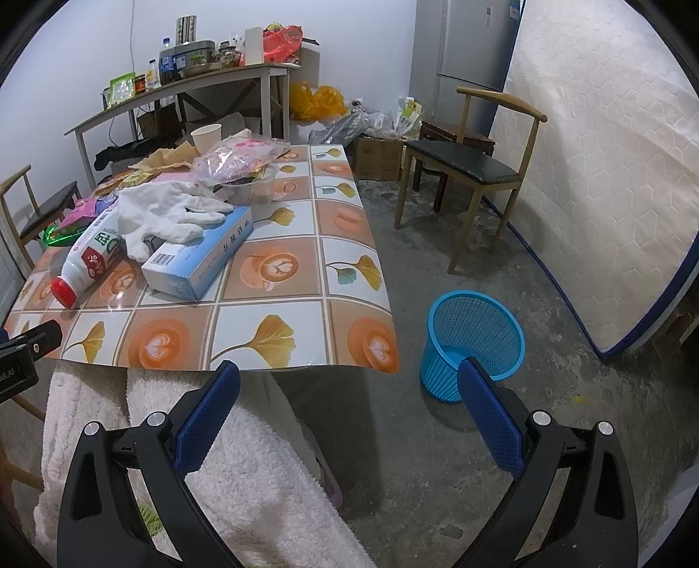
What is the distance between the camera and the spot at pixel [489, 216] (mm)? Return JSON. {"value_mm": 1402}
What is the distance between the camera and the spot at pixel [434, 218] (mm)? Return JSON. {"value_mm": 1323}
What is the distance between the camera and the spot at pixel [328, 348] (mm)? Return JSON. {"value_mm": 204}
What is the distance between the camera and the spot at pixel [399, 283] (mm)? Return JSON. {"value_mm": 968}
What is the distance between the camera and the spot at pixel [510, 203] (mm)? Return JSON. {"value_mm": 960}
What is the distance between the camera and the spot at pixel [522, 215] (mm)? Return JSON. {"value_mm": 1215}
